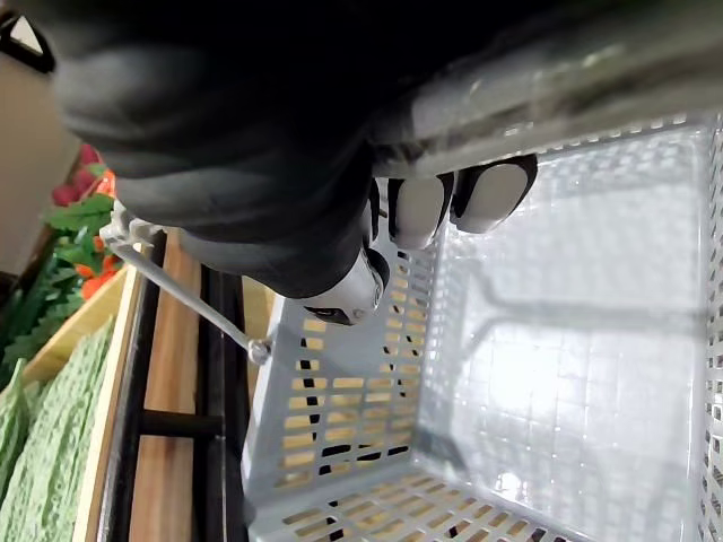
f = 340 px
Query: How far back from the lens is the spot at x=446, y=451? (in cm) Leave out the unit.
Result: 31.9
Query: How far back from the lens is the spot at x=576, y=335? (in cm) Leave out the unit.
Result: 27.7
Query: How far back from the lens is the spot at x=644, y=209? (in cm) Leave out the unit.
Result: 26.8
